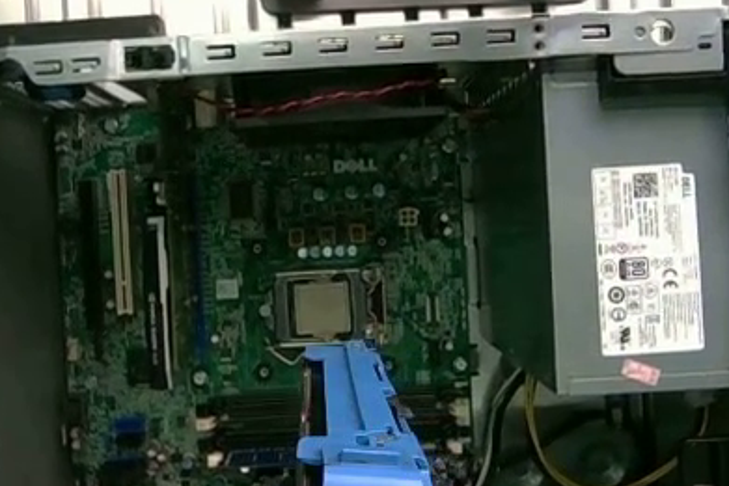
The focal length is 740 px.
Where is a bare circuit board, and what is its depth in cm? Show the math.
Position in the image: (220, 250)
Edges: (65, 315), (467, 304)
Apparent size = sqrt((467 - 65)**2 + (315 - 304)**2) = 402 px
Real size ~ 24.3 cm
Depth = focal length * real size / apparent size = 740 * 24.3 / 402 = 44.7 cm
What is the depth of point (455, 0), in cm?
45.4
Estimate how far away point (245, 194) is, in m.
0.443
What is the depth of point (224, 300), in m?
0.444
